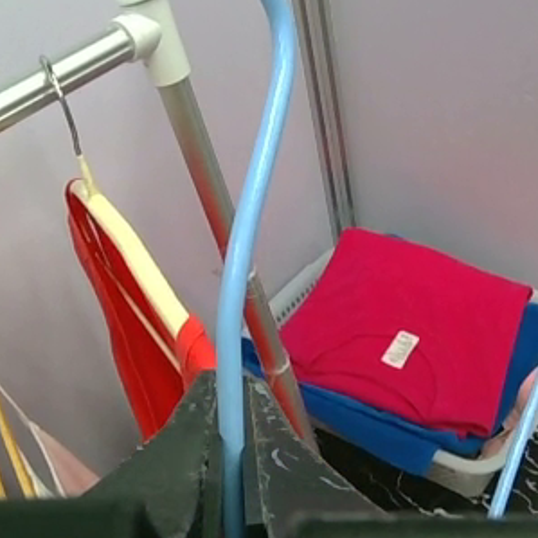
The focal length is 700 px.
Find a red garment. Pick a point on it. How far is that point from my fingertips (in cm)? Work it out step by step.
Where the fingertips would meet: pixel (240, 392), depth: about 14.9 cm
Red garment: pixel (403, 330), depth: about 78.2 cm
Forward = object depth - fingertip depth = 78.2 - 14.9 = 63.3 cm
Right of the fingertips: about 17.4 cm
Down from the fingertips: about 1.2 cm
Straight-line distance = sqrt(forward^2 + right^2 + down^2) = sqrt(63.3^2 + 17.4^2 + 1.2^2) = 65.7 cm
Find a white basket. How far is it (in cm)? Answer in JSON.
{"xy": [465, 475], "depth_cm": 65.1}
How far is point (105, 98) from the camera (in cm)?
66.2
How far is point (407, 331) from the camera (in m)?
0.779
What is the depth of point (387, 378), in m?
0.750
